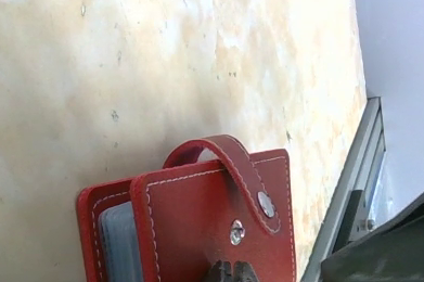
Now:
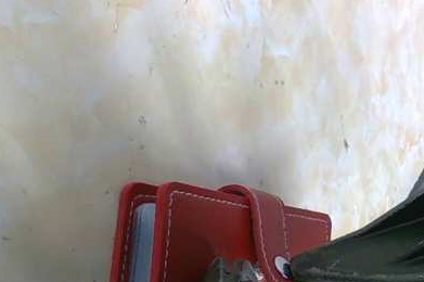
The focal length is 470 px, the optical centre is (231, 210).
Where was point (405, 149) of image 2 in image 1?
[332, 139]
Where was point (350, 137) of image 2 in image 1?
[291, 128]
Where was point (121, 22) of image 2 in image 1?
[88, 5]
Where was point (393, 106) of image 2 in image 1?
[321, 98]
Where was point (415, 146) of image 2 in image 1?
[339, 136]
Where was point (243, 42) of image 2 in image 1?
[200, 32]
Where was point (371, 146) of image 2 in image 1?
[307, 138]
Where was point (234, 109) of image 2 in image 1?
[196, 101]
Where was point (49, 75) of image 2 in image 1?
[19, 63]
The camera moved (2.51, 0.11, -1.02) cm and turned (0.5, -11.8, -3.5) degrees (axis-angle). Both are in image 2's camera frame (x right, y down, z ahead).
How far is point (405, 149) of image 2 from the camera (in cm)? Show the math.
Same point in image 1: (332, 139)
Lens distortion: small
Without the rotation = (332, 139) rotated by (-0.5, 11.8, 3.5) degrees = (444, 148)
Disparity in x = 444 - 405 = 39 px
Pixels from centre = 444 - 231 = 213 px
Depth = (focal length * move right - pixels from centre * move ahead) / disparity = (470 * 2.51 - 213 * (-1.02)) / 39 = (1179.7 - (-217.26)) / 39 = 1396.96 / 39 = 35.8 cm
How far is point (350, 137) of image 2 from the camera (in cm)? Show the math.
Same point in image 1: (291, 128)
Lens distortion: small
Without the rotation = (291, 128) rotated by (-0.5, 11.8, 3.5) degrees = (398, 135)
Disparity in x = 398 - 350 = 48 px
Pixels from centre = 398 - 231 = 167 px
Depth = (focal length * move right - pixels from centre * move ahead) / disparity = (470 * 2.51 - 167 * (-1.02)) / 48 = (1179.7 - (-170.34)) / 48 = 1350.04 / 48 = 28.1 cm
